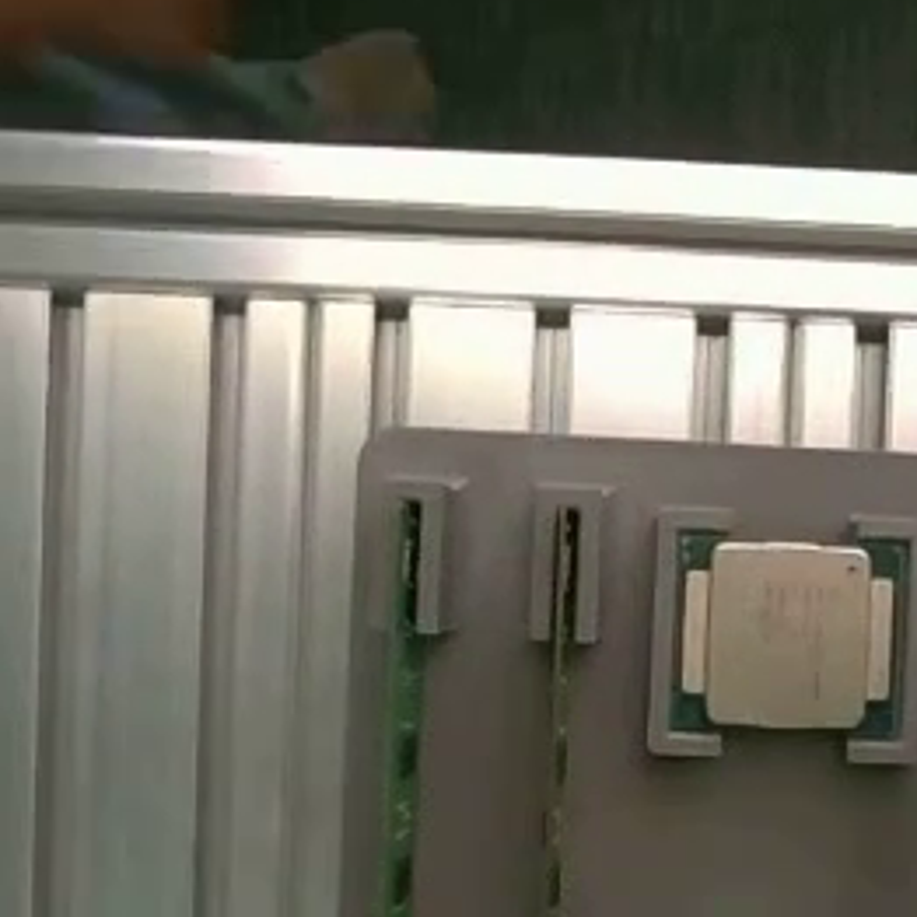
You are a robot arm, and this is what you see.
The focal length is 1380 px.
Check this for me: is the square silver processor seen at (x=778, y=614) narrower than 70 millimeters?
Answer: Yes
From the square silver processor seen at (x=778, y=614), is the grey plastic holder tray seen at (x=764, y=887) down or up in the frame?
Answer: Down
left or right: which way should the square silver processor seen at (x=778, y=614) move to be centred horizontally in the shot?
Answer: Left
